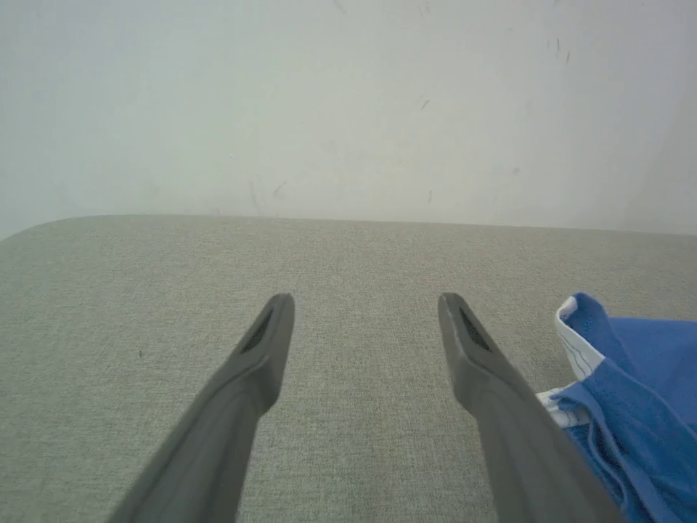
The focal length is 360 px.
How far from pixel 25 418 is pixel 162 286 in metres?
0.12

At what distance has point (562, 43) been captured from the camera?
0.44m

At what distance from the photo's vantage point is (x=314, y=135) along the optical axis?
50.7cm

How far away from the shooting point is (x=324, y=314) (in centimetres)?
26.8

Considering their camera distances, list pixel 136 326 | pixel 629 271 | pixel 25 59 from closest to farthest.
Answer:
pixel 136 326, pixel 629 271, pixel 25 59

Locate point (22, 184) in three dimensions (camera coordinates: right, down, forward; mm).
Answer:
(-476, -113, 548)

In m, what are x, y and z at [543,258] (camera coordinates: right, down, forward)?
(0.202, -0.003, 0.354)

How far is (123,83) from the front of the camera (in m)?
0.48

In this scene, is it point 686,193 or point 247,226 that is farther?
point 686,193

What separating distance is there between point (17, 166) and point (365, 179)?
0.50m

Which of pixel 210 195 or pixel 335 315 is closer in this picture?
pixel 335 315

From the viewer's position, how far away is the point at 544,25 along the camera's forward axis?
1.404ft

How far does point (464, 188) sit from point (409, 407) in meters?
0.42

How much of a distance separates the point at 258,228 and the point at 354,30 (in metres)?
0.27

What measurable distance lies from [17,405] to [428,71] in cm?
50.7

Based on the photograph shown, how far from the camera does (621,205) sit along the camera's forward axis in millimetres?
553

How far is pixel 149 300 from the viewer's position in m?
0.29

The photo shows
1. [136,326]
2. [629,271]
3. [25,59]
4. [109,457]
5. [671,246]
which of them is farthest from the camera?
[25,59]

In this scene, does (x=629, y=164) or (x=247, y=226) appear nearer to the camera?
(x=247, y=226)

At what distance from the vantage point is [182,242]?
37.5 centimetres

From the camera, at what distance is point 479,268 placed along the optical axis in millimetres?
332

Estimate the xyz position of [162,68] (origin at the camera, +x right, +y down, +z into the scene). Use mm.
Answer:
(-230, -240, 466)

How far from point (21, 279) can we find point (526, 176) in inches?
24.22
